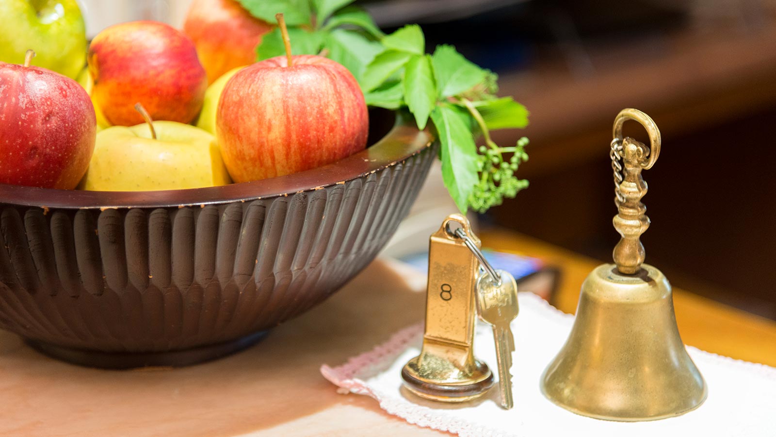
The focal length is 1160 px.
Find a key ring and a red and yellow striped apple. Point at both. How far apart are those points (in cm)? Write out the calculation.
Key ring: pixel (479, 256), depth ≈ 54.7 cm
Red and yellow striped apple: pixel (289, 116), depth ≈ 57.7 cm
Offset in the image plane ≈ 11.5 cm
Depth offset = 57.7 - 54.7 = 3.0 cm
Distance = sqrt(offset in the image plane^2 + depth offset^2) = sqrt(11.5^2 + 3.0^2) = 11.9 cm
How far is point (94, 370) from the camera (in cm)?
60.2
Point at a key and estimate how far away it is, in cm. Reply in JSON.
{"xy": [500, 319], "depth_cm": 54.5}
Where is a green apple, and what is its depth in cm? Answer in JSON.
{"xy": [155, 159], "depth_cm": 58.1}
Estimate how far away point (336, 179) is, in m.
0.540
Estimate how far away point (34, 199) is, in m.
0.507
